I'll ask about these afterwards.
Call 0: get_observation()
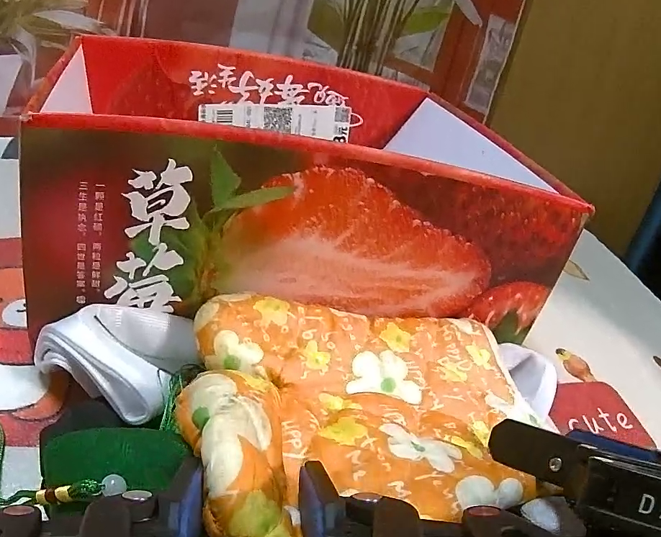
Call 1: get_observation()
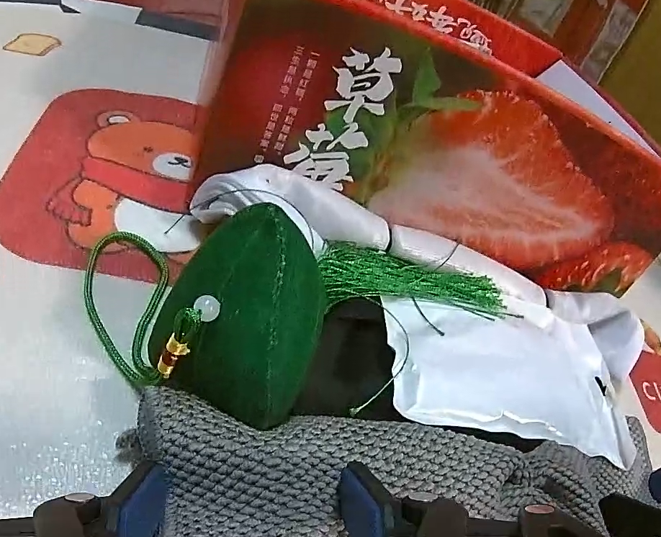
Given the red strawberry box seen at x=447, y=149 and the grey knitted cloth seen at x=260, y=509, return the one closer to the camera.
the grey knitted cloth

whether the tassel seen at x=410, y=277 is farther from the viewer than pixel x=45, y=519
yes

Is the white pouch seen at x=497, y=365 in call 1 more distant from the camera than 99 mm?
yes

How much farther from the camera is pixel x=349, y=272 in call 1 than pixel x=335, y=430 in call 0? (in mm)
71 mm

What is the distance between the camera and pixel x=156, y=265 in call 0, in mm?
237 mm

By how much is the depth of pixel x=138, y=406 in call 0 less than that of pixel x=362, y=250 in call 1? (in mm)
55 mm

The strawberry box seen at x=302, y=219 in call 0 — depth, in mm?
247 mm

